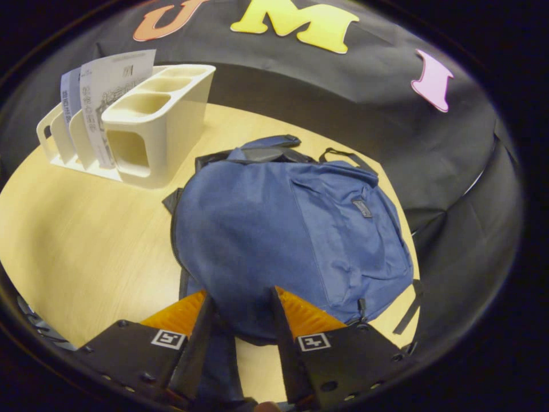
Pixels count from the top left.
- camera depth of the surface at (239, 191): 23 centimeters
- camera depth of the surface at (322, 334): 7 centimeters
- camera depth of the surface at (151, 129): 17 centimeters
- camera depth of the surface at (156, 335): 5 centimeters
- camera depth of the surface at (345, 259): 23 centimeters
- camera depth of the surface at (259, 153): 32 centimeters
